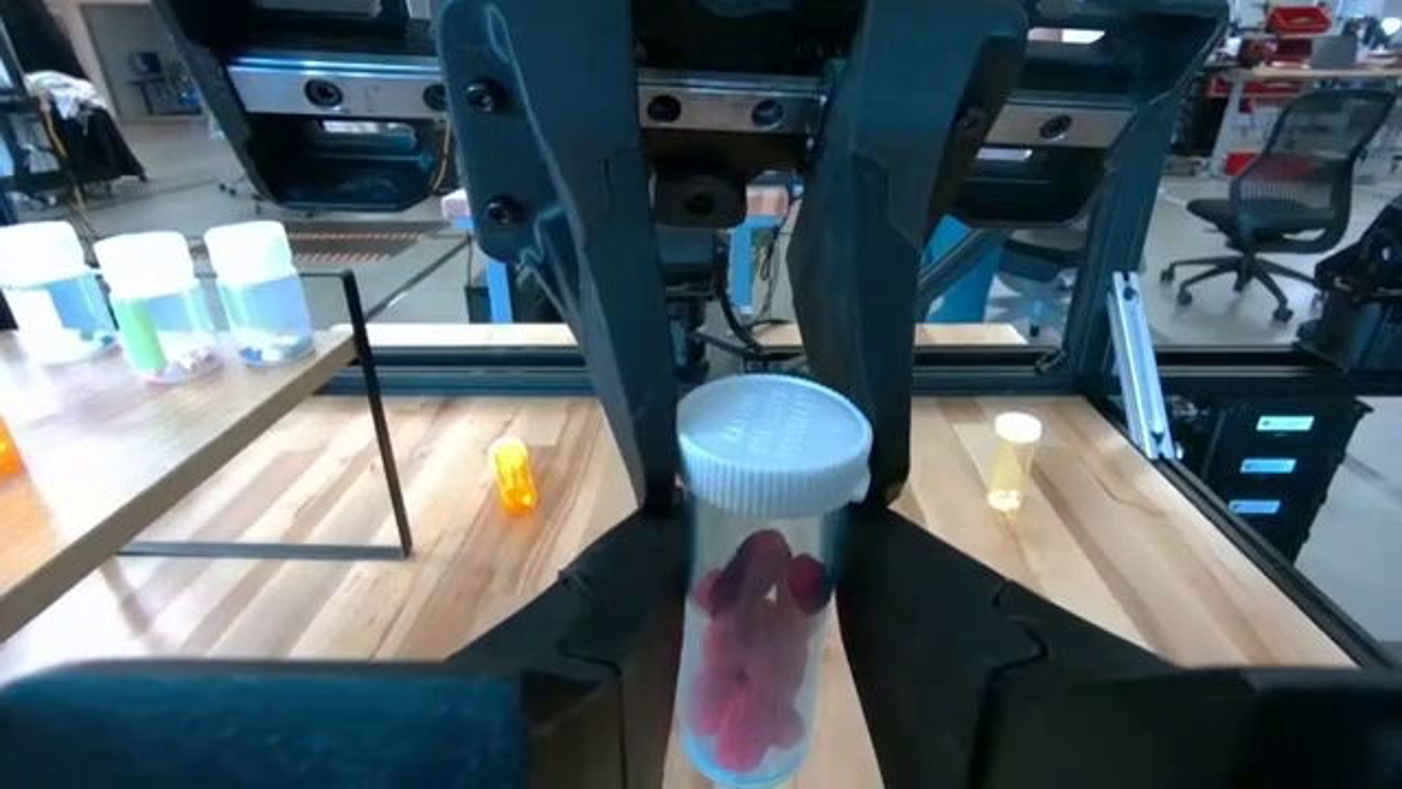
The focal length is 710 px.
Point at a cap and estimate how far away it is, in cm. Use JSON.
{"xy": [776, 435], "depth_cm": 9.7}
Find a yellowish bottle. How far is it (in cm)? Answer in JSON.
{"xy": [509, 452], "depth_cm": 50.9}
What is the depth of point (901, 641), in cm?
7.8
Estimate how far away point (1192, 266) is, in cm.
327.1
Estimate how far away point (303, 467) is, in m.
0.540
